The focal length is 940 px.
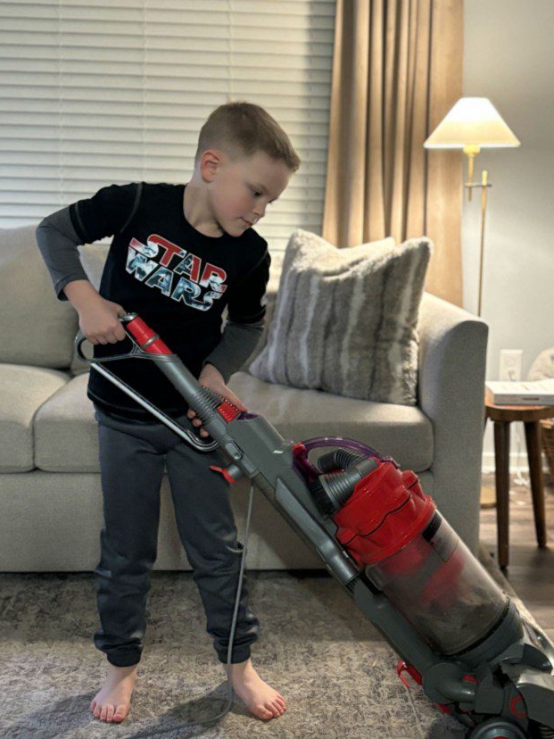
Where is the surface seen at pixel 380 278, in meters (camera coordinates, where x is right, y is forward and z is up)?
(0.28, 2.51, 0.24)

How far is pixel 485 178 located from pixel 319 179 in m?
0.63

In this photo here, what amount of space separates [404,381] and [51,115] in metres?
1.76

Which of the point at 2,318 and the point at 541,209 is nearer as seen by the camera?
the point at 2,318

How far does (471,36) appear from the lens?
3.33m

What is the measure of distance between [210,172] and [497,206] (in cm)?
206

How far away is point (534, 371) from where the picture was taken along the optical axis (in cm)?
335

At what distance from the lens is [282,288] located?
109 inches

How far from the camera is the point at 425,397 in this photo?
2.44m

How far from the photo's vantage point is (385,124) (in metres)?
3.26

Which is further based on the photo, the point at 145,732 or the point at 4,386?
the point at 4,386

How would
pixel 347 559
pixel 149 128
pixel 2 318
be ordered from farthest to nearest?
pixel 149 128 > pixel 2 318 > pixel 347 559

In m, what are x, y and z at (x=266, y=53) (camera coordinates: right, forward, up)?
(-0.04, 3.37, 1.14)

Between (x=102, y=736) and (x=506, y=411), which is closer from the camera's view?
(x=102, y=736)

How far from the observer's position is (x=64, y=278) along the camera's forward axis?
1607 millimetres

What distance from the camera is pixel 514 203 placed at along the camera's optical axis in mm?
3428

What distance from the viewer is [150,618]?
7.22ft

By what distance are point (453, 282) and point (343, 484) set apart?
77.1 inches

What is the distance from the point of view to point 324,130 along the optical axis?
135 inches

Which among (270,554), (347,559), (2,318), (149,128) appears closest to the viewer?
(347,559)

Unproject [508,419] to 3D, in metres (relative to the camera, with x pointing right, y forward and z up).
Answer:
(0.66, 2.65, -0.14)

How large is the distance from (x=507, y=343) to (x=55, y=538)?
75.4 inches

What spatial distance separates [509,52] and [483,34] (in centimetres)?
12
